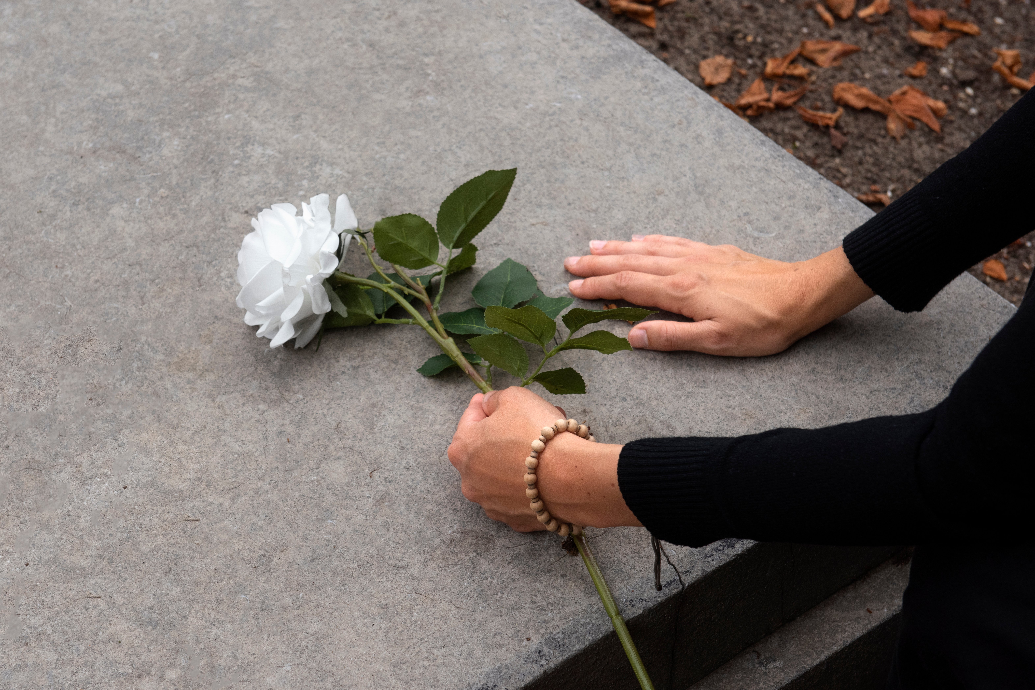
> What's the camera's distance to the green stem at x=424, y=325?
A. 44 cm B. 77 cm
B
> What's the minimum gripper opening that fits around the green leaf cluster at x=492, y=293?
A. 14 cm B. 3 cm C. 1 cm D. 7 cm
A
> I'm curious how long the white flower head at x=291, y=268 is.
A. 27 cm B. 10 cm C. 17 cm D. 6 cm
B
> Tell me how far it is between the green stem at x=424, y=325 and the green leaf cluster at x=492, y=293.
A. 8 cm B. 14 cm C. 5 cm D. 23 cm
C
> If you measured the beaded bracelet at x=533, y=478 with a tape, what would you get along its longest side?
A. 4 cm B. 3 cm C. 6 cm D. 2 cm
C
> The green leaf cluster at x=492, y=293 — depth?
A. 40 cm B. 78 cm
B
